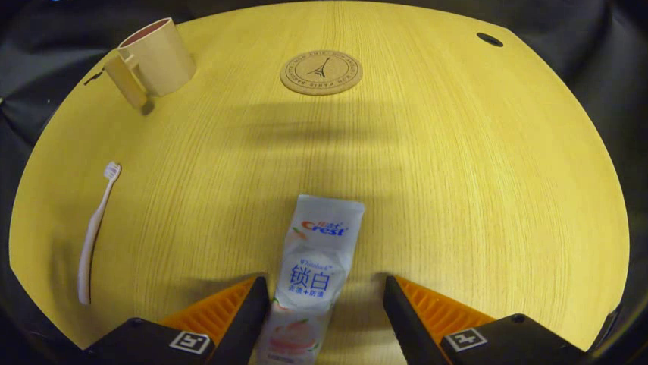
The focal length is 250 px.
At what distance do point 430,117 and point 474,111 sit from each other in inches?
2.43

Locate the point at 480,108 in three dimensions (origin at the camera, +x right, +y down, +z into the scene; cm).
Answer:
(17.9, -9.4, 22.3)

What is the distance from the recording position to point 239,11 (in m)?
0.391

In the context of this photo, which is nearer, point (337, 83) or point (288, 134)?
point (288, 134)

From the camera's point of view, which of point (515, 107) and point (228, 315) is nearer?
point (228, 315)

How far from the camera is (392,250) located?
0.163m

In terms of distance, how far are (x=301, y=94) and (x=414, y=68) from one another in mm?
149

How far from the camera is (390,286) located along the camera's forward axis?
13.5cm

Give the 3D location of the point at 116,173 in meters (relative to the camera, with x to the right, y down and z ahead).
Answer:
(-0.227, -0.010, 0.194)

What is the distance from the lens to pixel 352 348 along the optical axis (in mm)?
130

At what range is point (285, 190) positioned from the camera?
0.621 ft

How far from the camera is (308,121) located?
223 mm

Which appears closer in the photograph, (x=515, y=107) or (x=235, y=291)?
(x=235, y=291)

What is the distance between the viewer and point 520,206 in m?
0.169

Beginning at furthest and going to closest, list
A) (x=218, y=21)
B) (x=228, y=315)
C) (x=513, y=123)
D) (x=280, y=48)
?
(x=218, y=21) > (x=280, y=48) > (x=513, y=123) > (x=228, y=315)

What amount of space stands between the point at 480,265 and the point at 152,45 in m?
0.415

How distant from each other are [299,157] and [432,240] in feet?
0.428

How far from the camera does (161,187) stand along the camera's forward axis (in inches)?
7.67

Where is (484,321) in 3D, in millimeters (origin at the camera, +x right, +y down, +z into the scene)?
(75, 74, 77)

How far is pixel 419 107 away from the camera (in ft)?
0.740

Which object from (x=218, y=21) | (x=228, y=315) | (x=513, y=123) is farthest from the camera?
(x=218, y=21)

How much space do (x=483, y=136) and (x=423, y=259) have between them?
152 millimetres

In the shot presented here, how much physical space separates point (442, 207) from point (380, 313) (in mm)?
101
